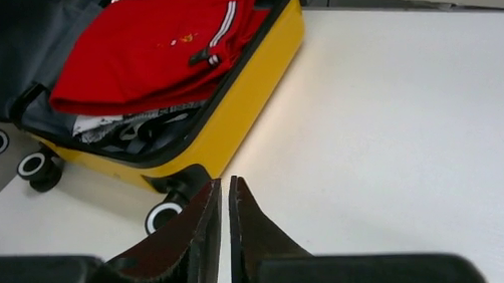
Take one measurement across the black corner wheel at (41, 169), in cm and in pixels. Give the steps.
Physical size: about 6.7 cm
Edges: (27, 155), (55, 184)
Size in the image = sqrt((55 - 27)^2 + (184 - 155)^2) = 40 px
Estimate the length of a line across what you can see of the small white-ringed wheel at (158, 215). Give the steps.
Physical size: about 4.5 cm
Edges: (145, 225), (176, 203)
Size in the image = sqrt((176 - 145)^2 + (225 - 203)^2) = 38 px
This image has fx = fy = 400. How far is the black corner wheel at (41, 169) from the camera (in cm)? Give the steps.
Distance = focal length * physical size / size in the image = 400 * 6.7 / 40 = 67.0 cm
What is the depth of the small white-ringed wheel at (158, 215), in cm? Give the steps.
Distance = focal length * physical size / size in the image = 400 * 4.5 / 38 = 47.4 cm
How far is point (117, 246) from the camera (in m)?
0.54
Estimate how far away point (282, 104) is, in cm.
60.4
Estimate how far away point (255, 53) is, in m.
0.54
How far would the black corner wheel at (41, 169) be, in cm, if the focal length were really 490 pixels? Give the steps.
Distance = focal length * physical size / size in the image = 490 * 6.7 / 40 = 82.1 cm
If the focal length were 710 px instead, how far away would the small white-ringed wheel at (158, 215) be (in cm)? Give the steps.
Distance = focal length * physical size / size in the image = 710 * 4.5 / 38 = 84.1 cm
